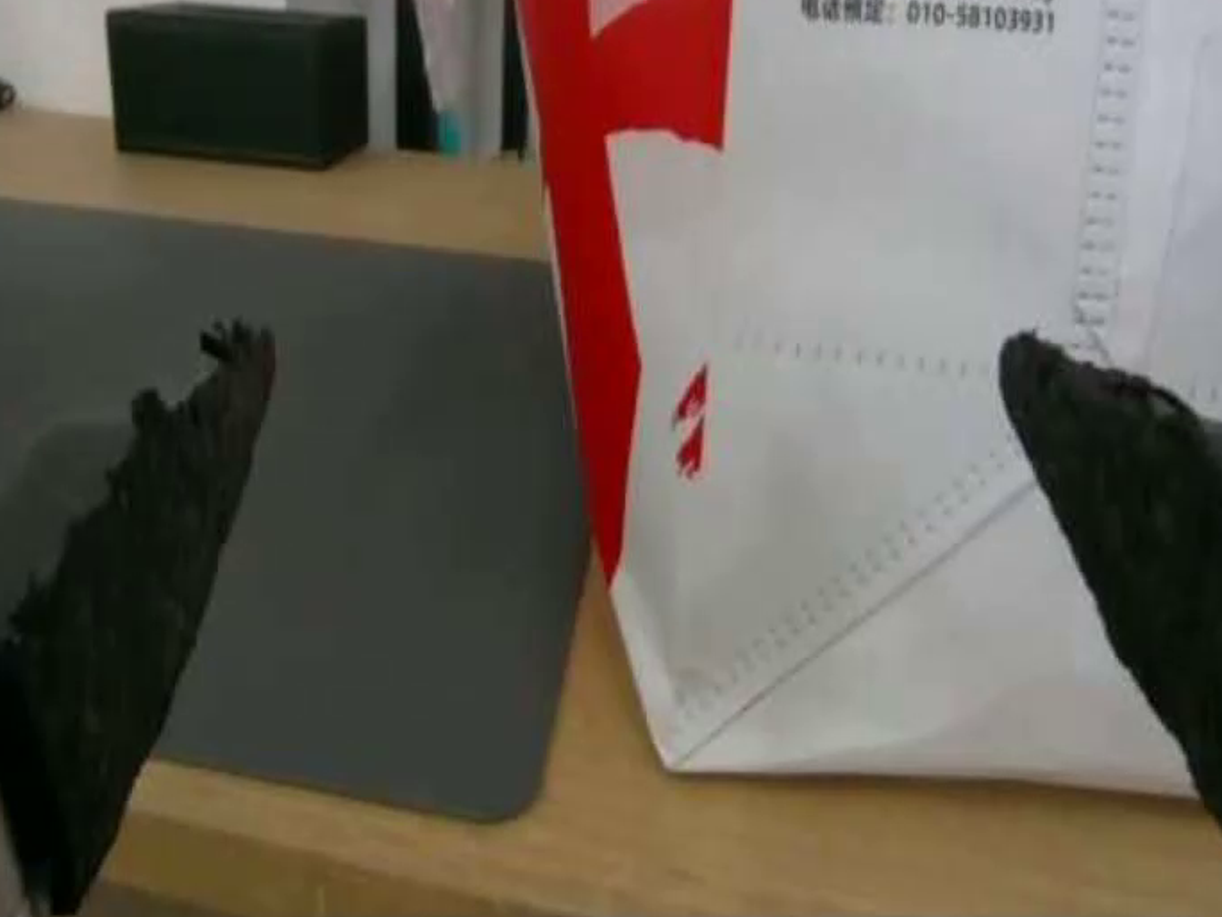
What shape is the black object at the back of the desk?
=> A rectangular box
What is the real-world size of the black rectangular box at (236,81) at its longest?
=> 22.9 centimetres.
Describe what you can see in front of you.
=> A white paper bag with red markings stands on a light wooden desk beside a dark grey mat, with a black object behind and two dark gripper fingers at the sides.
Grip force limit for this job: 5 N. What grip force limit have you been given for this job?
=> 5 N
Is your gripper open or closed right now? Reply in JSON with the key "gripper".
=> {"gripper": "open"}
